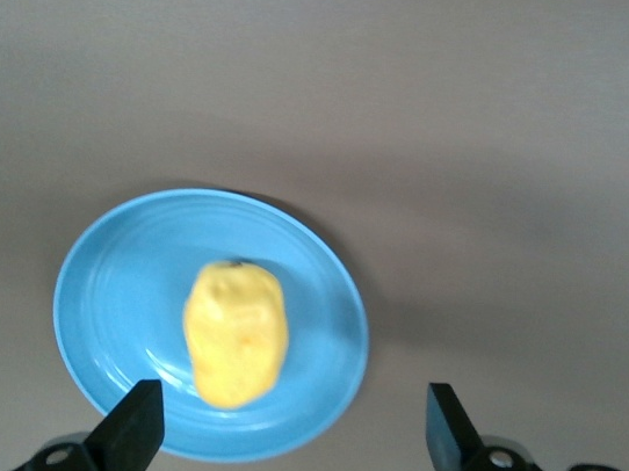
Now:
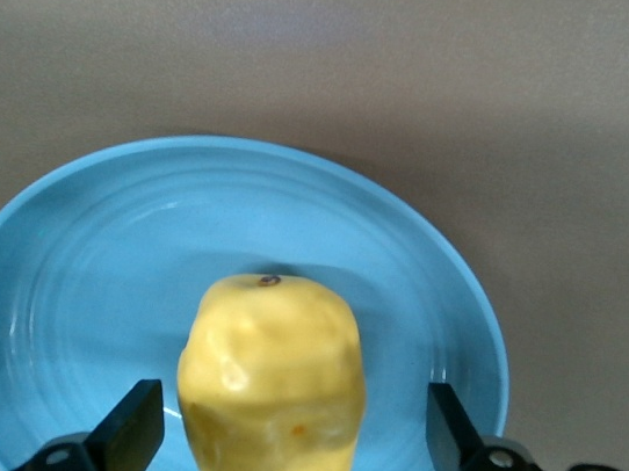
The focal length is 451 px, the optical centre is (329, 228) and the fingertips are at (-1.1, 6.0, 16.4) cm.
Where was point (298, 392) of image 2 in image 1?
[247, 320]
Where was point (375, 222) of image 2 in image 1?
[295, 236]
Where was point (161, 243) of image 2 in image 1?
[176, 243]
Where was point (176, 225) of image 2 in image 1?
[184, 234]
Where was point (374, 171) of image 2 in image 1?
[291, 207]
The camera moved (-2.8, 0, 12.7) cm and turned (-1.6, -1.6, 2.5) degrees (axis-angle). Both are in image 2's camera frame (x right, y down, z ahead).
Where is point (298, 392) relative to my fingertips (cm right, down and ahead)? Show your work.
In image 1: (247, 320)
Lens distortion: small
With the camera's turn undone = (247, 320) rotated by (1.6, 1.6, -2.5) degrees = (264, 310)
Shift in y = 310 - 392 = -82 px
Pixels from centre = 310 - 228 = 82 px
Depth = (focal length * move down - pixels from centre * move ahead) / shift = (451 * 0 - 82 * 12.7) / (-82) = (0 - 1041.4) / (-82) = -1041.4 / (-82) = 12.7 cm
Right of the camera = (x - centre x) * depth / focal length = (298 - 329) * 12.7 / 451 = -0.9 cm
Down from the camera = (y - centre y) * depth / focal length = (392 - 228) * 12.7 / 451 = 4.6 cm
Offset = (right, down, depth) - fingertips = (-0.9, 4.6, 12.7) - (-1.1, 6.0, 16.4) = (0.2, -1.4, -3.7) cm
If I closed now, would that point be between the fingertips? maybe
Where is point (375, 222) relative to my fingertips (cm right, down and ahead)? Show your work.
In image 1: (295, 236)
Lens distortion: small
With the camera's turn undone = (295, 236) rotated by (1.6, 1.6, -2.5) degrees = (308, 225)
Shift in x = 308 - 375 = -67 px
Pixels from centre = 308 - 329 = -21 px
Depth = (focal length * move right - pixels from centre * move ahead) / shift = (451 * (-2.8) - (-21) * 12.7) / (-67) = (-1262.8 - (-266.7)) / (-67) = -996.1 / (-67) = 14.9 cm
Right of the camera = (x - centre x) * depth / focal length = (375 - 329) * 14.9 / 451 = 1.5 cm
Down from the camera = (y - centre y) * depth / focal length = (222 - 228) * 14.9 / 451 = -0.2 cm
Offset = (right, down, depth) - fingertips = (1.5, -0.2, 14.9) - (-1.1, 6.0, 16.4) = (2.6, -6.2, -1.5) cm
If I closed now, would that point be between the fingertips? no
